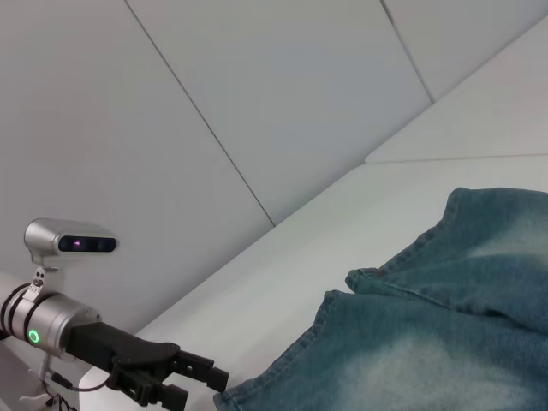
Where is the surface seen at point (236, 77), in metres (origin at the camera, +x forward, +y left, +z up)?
(0.838, 0.069, 0.209)

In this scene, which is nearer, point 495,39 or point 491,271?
point 491,271

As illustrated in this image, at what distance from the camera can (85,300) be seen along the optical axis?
79.5 centimetres

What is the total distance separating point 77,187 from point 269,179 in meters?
0.304

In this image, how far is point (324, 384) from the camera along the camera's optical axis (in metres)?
0.417

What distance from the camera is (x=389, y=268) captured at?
20.46 inches

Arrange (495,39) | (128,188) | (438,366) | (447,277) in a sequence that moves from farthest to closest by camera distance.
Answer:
(495,39) > (128,188) > (447,277) > (438,366)

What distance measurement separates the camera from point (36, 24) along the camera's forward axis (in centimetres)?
72.6

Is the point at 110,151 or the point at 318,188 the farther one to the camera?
the point at 318,188

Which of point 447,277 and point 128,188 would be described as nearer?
point 447,277

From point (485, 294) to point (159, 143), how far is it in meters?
0.575

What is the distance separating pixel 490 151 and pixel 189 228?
464 millimetres

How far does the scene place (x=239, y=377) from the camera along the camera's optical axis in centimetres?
52.0

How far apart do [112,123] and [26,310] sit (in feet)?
1.227

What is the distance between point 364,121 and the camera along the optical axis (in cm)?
93.1

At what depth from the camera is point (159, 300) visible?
2.751 feet

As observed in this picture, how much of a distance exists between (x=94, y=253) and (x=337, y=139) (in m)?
0.533

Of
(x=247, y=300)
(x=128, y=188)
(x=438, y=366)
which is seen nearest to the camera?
(x=438, y=366)

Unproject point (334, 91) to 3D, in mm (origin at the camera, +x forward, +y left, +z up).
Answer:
(902, -95, 201)

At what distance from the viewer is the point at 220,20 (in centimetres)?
81.6

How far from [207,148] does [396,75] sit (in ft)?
1.211

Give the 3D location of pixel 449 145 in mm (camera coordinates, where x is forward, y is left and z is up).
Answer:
(748, -244, 87)

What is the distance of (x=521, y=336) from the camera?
0.322 m
